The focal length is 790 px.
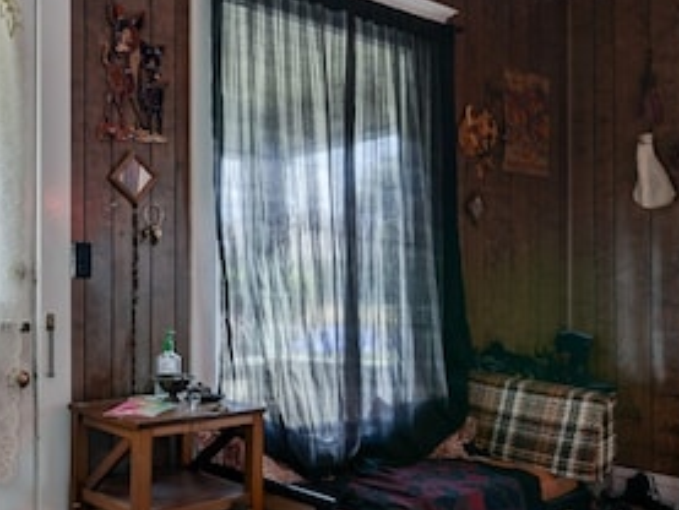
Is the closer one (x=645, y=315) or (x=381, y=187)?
(x=381, y=187)

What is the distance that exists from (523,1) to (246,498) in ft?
10.1

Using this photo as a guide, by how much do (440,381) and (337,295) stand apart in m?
0.72

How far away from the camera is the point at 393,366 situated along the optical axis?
3.25m

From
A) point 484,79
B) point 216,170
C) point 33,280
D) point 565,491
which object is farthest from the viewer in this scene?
point 484,79

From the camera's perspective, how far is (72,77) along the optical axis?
2.30m

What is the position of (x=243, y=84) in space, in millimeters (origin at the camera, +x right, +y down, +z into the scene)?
(-345, -603, 2763)

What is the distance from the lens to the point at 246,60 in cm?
277

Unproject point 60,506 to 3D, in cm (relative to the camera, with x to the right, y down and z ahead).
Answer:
(-82, 74, 221)

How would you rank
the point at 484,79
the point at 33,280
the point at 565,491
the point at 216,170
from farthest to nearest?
the point at 484,79, the point at 565,491, the point at 216,170, the point at 33,280

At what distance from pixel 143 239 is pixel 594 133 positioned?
9.21 feet

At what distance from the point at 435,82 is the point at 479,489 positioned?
173 centimetres

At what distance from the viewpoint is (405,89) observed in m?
3.41

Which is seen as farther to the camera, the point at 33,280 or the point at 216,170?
the point at 216,170

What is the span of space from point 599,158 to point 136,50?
109 inches

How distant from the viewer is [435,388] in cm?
343

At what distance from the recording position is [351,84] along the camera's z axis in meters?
3.15

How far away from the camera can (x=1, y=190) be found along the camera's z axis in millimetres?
2070

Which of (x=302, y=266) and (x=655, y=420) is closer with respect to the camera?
(x=302, y=266)

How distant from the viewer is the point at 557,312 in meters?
4.41

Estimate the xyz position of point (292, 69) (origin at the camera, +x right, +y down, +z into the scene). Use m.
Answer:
(-0.18, -0.69, 2.93)

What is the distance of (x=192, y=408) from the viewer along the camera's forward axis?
2.22 metres

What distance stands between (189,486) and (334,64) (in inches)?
66.6
